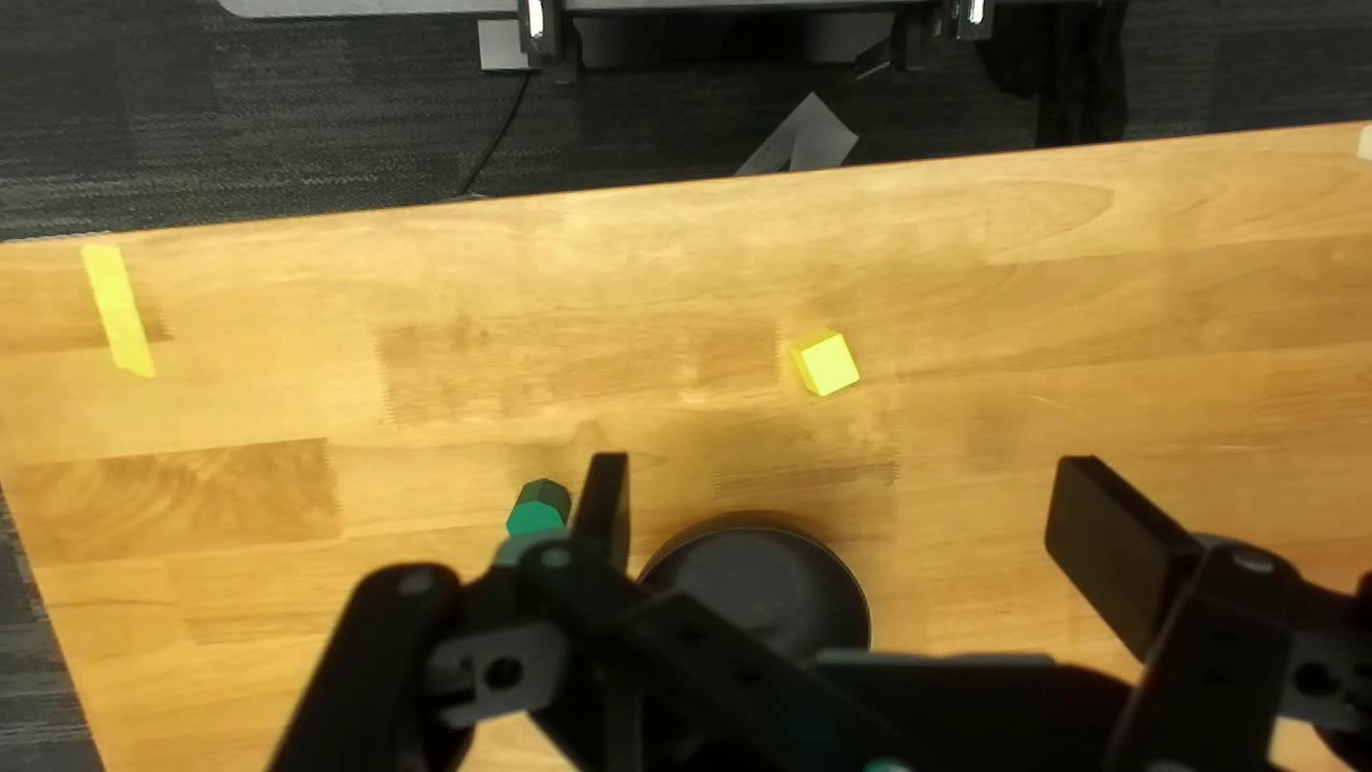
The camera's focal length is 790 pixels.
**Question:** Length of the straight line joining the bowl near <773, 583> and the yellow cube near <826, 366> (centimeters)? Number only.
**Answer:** 17.7

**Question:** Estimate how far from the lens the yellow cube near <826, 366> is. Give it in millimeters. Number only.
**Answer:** 520

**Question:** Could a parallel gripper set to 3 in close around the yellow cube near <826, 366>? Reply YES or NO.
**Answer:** YES

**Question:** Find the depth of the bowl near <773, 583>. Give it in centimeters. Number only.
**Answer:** 58.8

